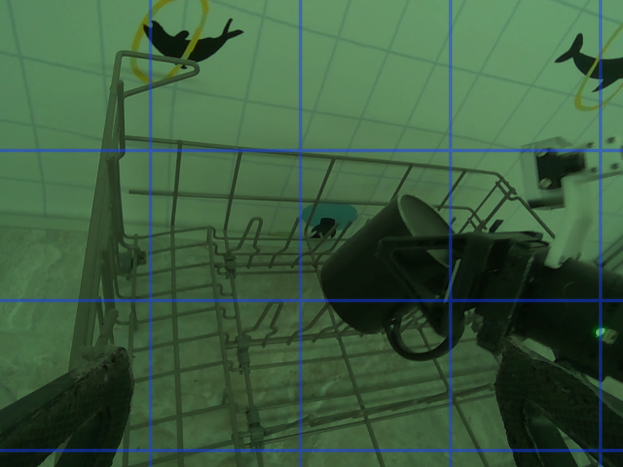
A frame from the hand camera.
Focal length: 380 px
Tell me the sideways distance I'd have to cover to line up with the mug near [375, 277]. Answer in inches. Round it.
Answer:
Right by 2 inches.
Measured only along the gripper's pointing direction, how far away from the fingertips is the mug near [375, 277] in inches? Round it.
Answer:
Roughly 7 inches.
